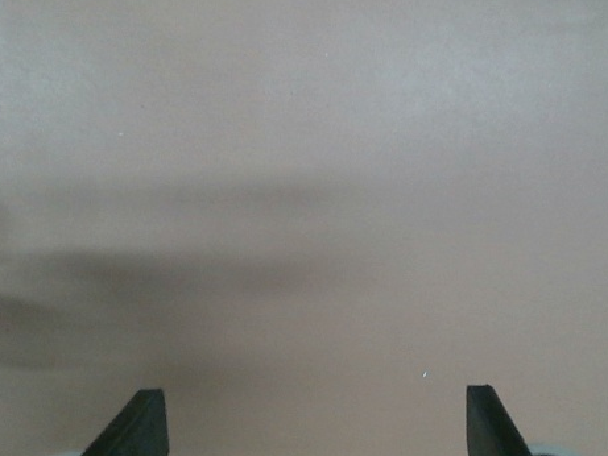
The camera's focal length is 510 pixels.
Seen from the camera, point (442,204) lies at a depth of 556 millimetres.
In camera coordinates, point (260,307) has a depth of 604 millimetres.
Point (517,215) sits 549 millimetres from the camera.
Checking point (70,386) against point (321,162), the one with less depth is point (321,162).
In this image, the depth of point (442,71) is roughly 527 millimetres.
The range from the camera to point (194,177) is 581 millimetres.
